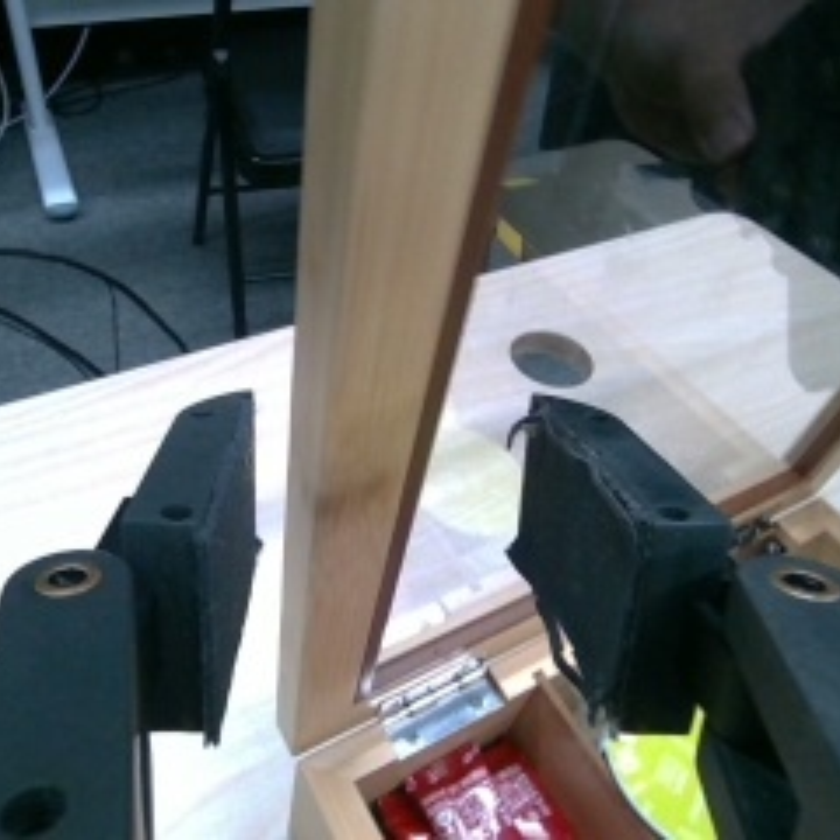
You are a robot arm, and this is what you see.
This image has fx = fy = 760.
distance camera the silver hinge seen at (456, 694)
23.2 centimetres or so.

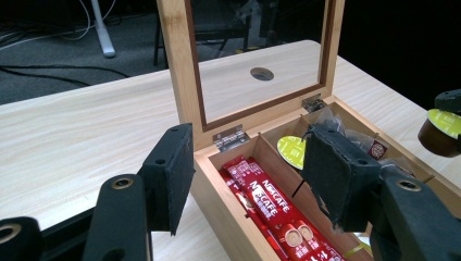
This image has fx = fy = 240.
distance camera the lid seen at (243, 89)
25.4 centimetres or so.

